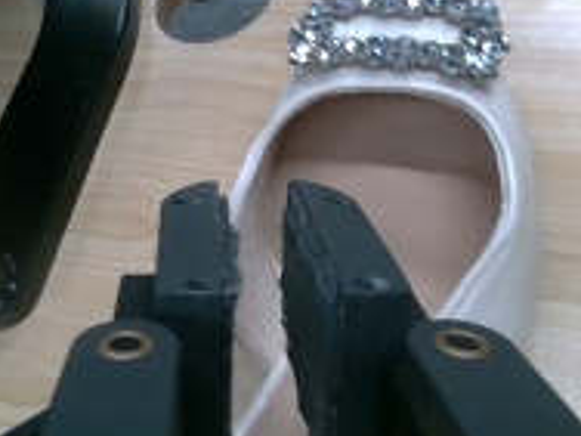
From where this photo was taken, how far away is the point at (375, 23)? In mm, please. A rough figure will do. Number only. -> 186
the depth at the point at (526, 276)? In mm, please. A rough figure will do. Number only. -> 177
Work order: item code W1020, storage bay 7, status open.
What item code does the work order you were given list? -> The work order lists item code W1020.
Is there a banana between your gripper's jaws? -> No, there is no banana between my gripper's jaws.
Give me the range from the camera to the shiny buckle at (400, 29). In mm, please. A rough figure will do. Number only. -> 184
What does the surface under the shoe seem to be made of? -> Light-coloured wood
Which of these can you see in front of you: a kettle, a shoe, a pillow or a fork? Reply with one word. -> Shoe
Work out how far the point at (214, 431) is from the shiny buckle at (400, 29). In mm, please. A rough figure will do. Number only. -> 133
